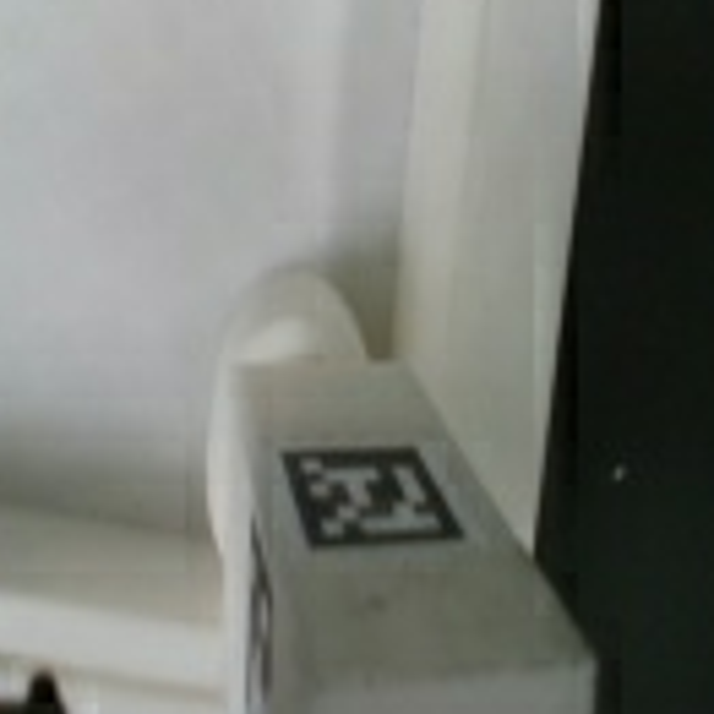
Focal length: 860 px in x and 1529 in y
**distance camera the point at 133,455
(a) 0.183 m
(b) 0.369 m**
(a) 0.183 m

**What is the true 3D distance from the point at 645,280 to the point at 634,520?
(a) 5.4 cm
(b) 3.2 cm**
(b) 3.2 cm

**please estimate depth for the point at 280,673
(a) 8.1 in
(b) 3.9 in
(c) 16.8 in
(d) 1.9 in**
(b) 3.9 in

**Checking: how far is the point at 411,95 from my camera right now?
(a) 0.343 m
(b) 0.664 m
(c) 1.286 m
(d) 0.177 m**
(d) 0.177 m

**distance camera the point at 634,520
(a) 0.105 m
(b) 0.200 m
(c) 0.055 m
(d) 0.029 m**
(b) 0.200 m

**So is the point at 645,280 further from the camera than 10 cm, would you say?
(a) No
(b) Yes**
(b) Yes

